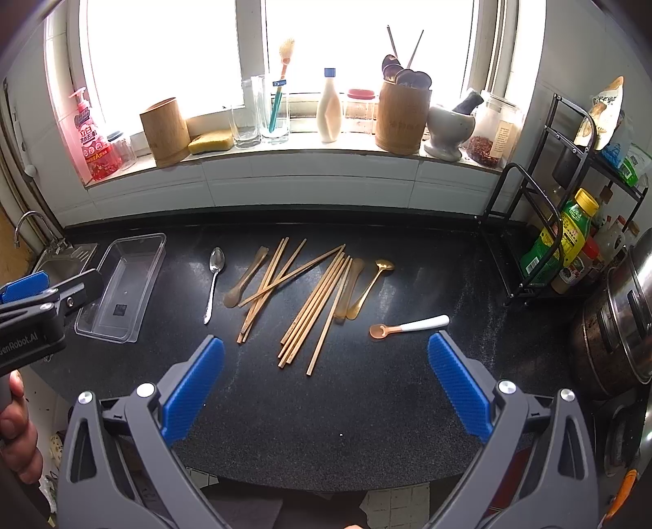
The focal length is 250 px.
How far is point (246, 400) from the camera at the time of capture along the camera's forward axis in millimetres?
321

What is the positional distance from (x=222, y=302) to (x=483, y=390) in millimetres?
435

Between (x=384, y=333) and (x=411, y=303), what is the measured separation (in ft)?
0.270

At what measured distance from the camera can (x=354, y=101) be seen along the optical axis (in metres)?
0.412

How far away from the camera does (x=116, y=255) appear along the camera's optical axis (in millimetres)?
474

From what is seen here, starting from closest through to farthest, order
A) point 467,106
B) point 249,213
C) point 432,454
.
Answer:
point 432,454
point 467,106
point 249,213

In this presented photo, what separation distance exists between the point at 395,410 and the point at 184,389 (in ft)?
1.083

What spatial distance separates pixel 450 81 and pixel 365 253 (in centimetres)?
48.0

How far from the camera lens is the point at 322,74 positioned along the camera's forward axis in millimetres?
348

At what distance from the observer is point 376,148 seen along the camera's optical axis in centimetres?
43.8

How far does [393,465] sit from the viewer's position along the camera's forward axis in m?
0.259

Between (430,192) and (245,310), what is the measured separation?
44.5 centimetres

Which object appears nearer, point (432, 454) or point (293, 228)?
point (432, 454)

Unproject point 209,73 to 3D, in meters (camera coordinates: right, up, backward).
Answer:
(-0.261, 0.430, -0.382)

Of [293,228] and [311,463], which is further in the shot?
[293,228]

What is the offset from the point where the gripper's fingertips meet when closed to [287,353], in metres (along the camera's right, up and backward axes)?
(-0.063, -0.095, -0.236)

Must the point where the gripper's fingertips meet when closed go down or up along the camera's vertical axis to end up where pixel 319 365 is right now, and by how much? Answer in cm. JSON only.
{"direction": "down", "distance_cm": 11.3}

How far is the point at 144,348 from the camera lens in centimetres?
35.6

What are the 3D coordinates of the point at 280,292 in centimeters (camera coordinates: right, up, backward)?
(-8.4, -4.6, -44.1)

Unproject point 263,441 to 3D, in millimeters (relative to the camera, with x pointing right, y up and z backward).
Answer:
(-90, -247, -282)

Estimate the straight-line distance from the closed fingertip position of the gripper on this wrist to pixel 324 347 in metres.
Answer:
0.265

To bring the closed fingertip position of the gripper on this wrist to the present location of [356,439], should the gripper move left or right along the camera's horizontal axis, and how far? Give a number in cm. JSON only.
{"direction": "right", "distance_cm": 4.0}

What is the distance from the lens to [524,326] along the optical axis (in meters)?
0.385

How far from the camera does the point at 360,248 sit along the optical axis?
508 mm

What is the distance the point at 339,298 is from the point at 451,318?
8.19 inches

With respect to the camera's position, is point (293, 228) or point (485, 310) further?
point (293, 228)

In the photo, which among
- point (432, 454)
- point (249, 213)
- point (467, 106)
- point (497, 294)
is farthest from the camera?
point (249, 213)
